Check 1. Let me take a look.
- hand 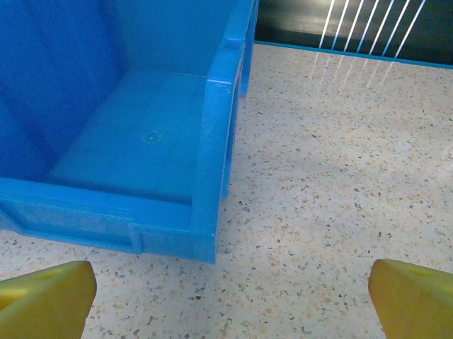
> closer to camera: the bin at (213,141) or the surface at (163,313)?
the bin at (213,141)
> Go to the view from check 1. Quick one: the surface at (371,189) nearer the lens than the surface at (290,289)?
no
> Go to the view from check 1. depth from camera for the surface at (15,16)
165 millimeters
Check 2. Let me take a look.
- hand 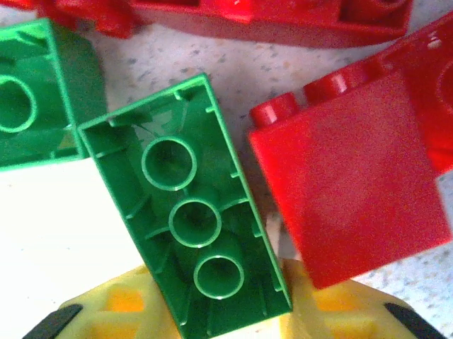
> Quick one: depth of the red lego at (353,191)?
57 millimeters
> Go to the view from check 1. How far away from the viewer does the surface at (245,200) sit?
207 millimeters
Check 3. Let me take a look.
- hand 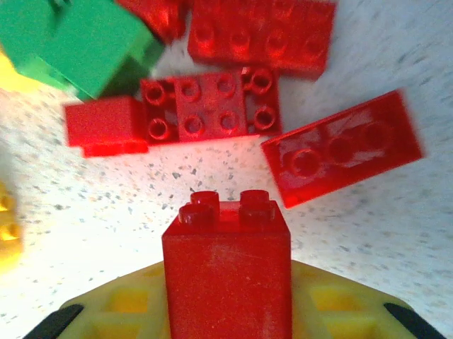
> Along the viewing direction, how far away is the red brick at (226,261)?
67 millimeters
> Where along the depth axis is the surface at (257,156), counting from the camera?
145 millimeters
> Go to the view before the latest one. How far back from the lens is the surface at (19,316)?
100 millimeters
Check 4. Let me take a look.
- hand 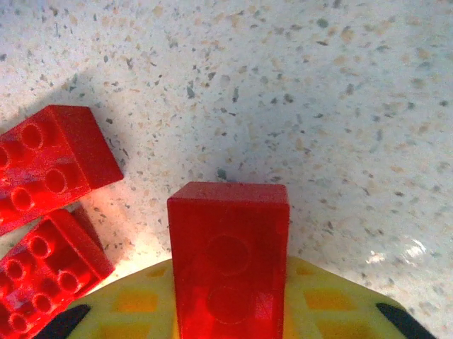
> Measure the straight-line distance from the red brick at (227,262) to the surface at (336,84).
64 millimeters
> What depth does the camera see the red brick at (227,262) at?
78 millimeters
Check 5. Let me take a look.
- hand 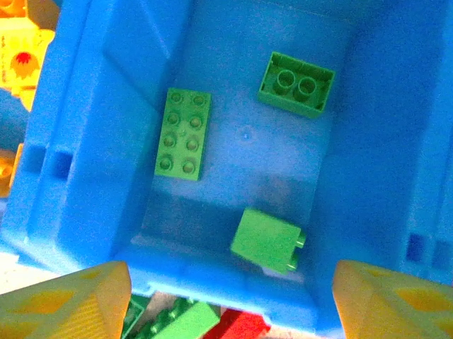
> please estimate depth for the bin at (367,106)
162 millimeters
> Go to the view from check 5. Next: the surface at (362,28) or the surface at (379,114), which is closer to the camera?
the surface at (379,114)
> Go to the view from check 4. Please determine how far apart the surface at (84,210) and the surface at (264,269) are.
83 millimeters
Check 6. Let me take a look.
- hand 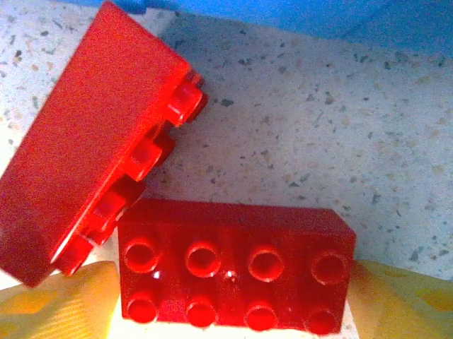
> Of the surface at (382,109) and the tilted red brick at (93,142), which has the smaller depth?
the tilted red brick at (93,142)
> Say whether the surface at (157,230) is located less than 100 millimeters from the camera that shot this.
yes
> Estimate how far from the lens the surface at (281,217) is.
81 millimeters
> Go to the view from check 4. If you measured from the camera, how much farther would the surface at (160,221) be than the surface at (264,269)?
33 millimeters
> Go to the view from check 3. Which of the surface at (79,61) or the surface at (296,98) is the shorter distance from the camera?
the surface at (79,61)
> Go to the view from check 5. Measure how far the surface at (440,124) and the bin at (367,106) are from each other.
58 millimeters
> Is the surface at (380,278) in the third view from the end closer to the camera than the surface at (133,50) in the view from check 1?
yes
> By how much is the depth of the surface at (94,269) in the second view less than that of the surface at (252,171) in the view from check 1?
130 millimeters
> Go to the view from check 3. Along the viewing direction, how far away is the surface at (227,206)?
88 millimeters
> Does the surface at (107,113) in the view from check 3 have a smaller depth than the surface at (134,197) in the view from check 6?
no
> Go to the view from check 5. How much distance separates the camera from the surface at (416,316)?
58 millimeters
